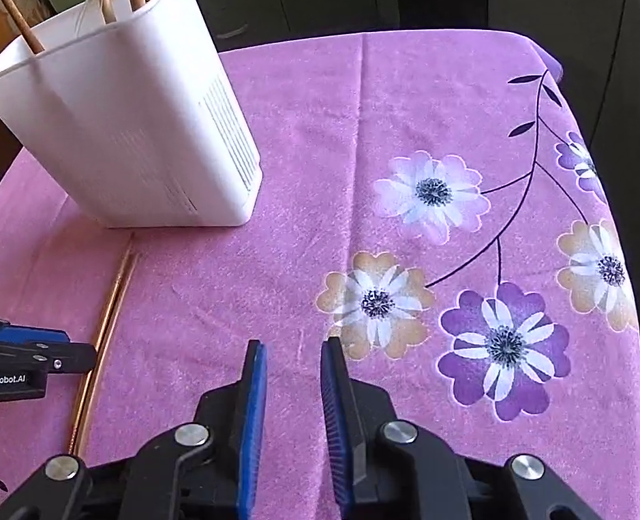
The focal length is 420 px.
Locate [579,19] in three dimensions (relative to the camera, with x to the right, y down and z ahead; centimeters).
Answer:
(44.6, -39.6, 51.9)

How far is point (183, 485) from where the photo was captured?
0.217 ft

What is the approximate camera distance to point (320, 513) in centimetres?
17.2

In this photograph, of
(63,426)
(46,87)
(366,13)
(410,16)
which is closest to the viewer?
(46,87)

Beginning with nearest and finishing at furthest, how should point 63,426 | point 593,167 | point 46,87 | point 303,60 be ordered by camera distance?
point 46,87, point 63,426, point 593,167, point 303,60

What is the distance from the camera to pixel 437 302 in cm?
21.9

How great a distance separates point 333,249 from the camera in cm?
25.0

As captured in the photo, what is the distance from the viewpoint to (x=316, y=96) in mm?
336

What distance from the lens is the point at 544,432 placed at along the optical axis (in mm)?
170

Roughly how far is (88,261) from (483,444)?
291mm

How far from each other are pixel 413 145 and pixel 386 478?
24.9 cm

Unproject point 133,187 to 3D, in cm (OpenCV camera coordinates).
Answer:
(-11.7, -4.6, 24.5)

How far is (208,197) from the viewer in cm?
24.6

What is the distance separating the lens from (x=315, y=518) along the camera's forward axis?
17.1cm

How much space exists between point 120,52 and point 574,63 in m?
0.750

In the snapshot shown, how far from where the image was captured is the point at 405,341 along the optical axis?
211mm

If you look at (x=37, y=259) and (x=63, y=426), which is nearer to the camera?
(x=63, y=426)

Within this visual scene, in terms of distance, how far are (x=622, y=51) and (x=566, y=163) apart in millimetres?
434

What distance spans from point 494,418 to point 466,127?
20.2 cm

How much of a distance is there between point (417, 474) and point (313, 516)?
13.5 cm

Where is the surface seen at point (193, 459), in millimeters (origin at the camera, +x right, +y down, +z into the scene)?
(-24, 38, 72)

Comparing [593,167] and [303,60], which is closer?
[593,167]
